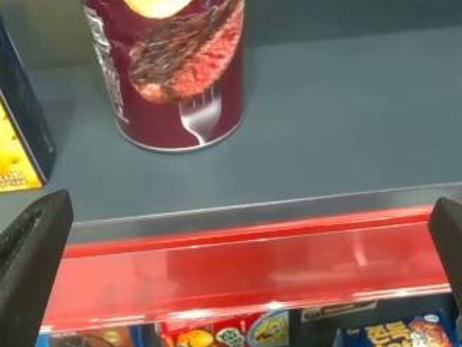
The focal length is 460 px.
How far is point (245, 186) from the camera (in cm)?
20.0
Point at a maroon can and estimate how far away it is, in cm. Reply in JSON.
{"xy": [165, 20], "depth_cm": 17.0}
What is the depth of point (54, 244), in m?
0.113
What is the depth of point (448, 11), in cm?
28.2
